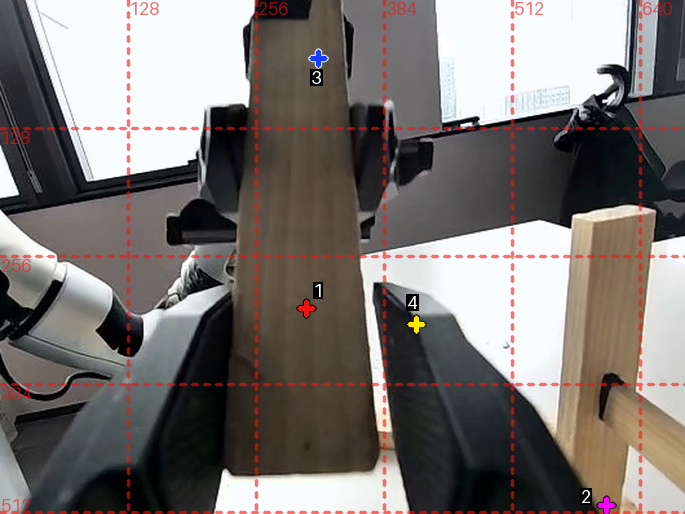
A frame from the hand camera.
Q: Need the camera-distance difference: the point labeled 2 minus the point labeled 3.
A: 9.1 cm
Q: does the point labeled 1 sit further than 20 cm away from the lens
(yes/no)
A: no
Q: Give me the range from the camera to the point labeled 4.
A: 7.5 cm
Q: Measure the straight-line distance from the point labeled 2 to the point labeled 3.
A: 29.1 cm
